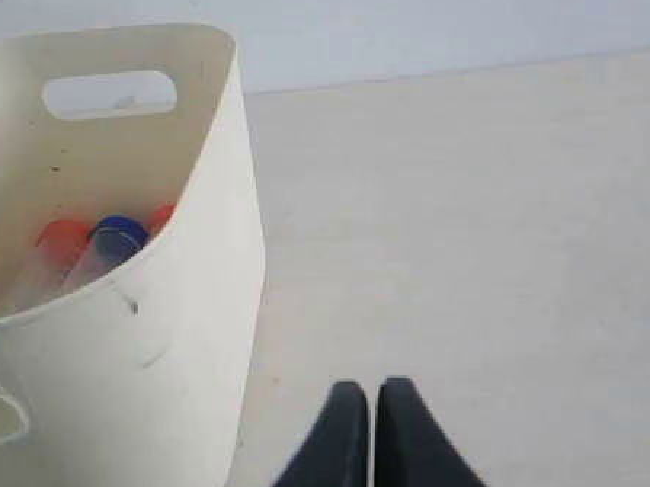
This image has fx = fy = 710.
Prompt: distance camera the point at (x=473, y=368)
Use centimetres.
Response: Approximately 34.9 cm

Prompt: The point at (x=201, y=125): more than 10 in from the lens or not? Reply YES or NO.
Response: YES

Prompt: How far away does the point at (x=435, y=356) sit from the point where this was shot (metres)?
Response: Approximately 0.359 m

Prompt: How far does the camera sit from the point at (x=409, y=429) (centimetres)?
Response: Approximately 9.7 cm

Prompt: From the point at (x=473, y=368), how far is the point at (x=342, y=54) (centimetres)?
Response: Approximately 37.1 cm

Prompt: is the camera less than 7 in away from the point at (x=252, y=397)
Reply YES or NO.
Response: NO

